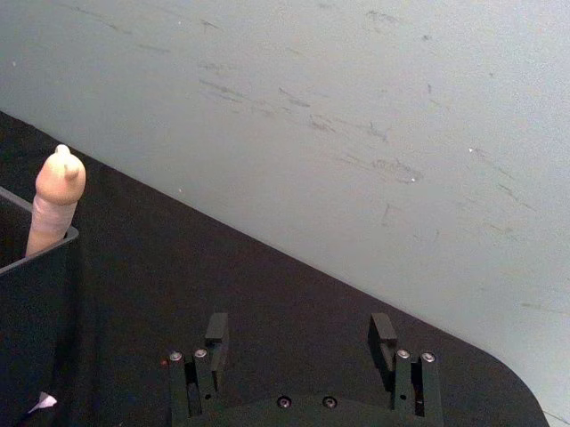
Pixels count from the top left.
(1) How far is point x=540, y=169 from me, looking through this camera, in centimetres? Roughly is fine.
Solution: 34
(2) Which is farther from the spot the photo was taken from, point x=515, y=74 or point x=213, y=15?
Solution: point x=213, y=15
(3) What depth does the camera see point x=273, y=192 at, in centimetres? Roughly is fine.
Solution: 43
